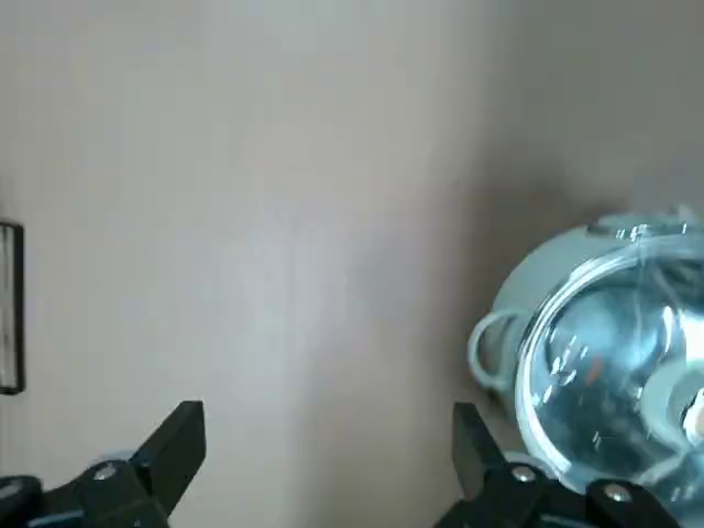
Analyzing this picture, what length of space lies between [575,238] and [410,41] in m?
0.266

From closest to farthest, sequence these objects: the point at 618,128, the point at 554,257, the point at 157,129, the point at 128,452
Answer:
the point at 554,257, the point at 618,128, the point at 157,129, the point at 128,452

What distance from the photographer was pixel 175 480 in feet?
0.387

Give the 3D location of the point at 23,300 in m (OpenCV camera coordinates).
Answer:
(-0.431, 0.040, 0.552)

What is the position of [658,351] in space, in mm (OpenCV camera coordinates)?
(273, 73, 379)

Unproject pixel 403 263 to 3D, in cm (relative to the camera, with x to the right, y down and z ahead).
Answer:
(5.5, -0.7, 47.8)

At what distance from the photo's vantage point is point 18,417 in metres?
0.572

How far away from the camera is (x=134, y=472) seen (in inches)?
3.85

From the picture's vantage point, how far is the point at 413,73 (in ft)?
1.494

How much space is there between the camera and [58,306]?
545 millimetres

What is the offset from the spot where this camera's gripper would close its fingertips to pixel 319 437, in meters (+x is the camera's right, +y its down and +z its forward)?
(-0.033, 0.151, 0.359)

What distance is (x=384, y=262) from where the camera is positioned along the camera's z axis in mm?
481

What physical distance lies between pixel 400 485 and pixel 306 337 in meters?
0.211

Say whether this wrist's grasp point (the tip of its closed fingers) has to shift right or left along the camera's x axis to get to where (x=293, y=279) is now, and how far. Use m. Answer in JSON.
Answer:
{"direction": "left", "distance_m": 0.062}

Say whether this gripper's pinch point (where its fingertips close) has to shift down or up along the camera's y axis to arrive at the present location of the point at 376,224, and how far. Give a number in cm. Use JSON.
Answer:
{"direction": "up", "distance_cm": 10.1}

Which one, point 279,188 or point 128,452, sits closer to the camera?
point 279,188

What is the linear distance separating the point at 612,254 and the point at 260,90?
1.285ft

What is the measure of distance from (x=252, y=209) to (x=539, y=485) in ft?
1.473

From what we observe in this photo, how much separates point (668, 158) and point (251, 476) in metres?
0.592

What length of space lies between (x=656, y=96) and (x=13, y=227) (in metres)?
0.756

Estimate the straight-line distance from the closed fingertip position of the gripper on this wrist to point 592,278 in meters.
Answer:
0.275

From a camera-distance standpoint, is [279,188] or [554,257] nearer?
[554,257]

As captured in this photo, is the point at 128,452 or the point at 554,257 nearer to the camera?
the point at 554,257

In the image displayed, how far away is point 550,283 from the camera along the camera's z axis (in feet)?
1.161

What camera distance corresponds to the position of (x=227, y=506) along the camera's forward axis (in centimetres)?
54.2

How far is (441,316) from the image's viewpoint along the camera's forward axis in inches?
18.84

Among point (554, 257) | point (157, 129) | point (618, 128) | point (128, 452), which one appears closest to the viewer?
point (554, 257)
